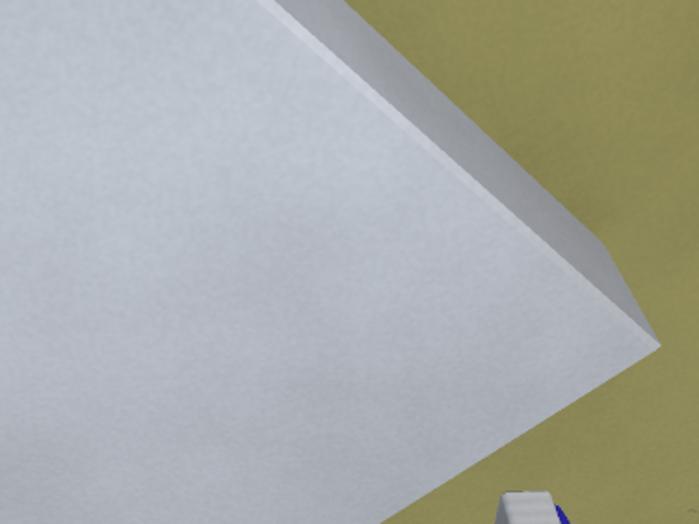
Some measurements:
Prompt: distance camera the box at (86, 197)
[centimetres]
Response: 8.3 cm.

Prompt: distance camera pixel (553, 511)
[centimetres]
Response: 11.7 cm.

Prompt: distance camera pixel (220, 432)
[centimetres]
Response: 10.6 cm.

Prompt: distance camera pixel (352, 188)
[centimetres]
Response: 8.6 cm.

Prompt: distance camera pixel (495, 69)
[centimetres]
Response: 10.3 cm.

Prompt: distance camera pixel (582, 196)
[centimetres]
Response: 11.6 cm.

